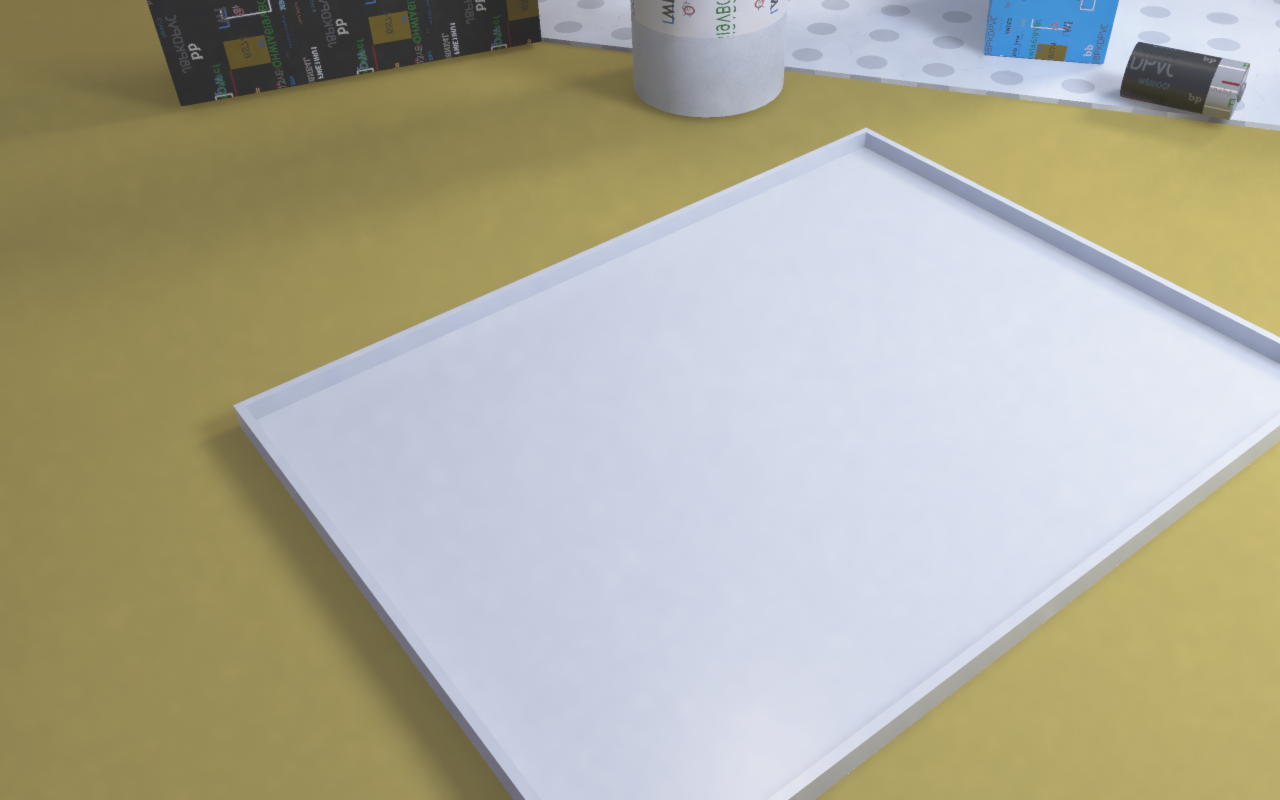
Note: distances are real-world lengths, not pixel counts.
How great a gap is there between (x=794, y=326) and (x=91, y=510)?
0.824ft

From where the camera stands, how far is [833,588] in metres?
0.34

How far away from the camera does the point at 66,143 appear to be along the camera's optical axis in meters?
0.57

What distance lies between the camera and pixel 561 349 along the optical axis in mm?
425

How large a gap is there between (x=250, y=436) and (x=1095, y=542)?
0.906 feet

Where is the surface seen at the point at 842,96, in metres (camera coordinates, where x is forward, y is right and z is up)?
(0.574, 0.101, 0.152)

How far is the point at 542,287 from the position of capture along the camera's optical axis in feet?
1.48

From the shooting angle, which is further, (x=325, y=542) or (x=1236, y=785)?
(x=325, y=542)

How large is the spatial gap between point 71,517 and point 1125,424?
13.70 inches

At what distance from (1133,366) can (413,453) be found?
25.3 centimetres

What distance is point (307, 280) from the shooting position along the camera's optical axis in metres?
0.47

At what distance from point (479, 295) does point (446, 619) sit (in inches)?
6.43

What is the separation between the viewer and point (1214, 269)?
45.3 centimetres

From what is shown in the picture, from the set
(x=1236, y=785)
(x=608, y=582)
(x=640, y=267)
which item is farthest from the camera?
(x=640, y=267)

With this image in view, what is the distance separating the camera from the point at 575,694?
31.2cm

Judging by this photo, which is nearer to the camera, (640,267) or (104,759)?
(104,759)

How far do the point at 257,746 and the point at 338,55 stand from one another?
1.311ft

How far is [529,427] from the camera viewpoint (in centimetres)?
39.3

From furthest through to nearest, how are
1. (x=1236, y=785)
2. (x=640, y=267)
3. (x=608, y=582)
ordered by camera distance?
(x=640, y=267)
(x=608, y=582)
(x=1236, y=785)

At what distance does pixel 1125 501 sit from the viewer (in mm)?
358

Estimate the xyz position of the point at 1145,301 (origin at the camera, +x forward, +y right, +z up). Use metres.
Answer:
(0.434, 0.191, 0.037)

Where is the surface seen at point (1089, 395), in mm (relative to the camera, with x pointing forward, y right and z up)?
(396, 155, 2)

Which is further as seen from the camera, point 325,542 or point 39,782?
point 325,542
